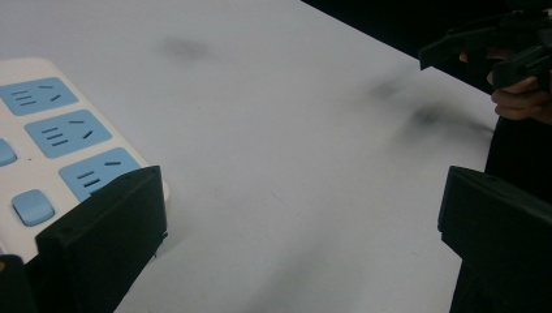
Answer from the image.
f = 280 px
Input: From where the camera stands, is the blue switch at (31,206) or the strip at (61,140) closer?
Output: blue switch
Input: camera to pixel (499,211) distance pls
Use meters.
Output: 0.067
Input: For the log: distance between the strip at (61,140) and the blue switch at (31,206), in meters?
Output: 0.046
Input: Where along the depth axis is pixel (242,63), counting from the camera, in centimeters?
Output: 34.3
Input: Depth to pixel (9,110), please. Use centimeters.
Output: 16.4
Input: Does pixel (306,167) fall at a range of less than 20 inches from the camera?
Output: Yes
